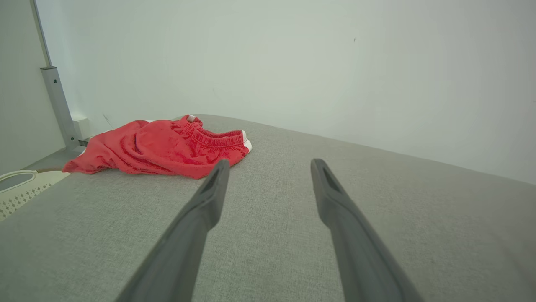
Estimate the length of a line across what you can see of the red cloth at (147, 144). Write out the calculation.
True span: about 27.0 cm
Edge pixels: (88, 142), (247, 149)
Span in pixels = sqrt((247 - 88)^2 + (149 - 142)^2) = 159 px
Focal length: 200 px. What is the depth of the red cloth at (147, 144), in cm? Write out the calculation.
Depth = focal length * true span / span in pixels = 200 * 27.0 / 159 = 34.0 cm
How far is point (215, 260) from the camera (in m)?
0.204
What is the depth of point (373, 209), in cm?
28.5
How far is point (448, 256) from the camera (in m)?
0.236
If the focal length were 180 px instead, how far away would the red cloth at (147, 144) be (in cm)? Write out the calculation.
Depth = focal length * true span / span in pixels = 180 * 27.0 / 159 = 30.6 cm
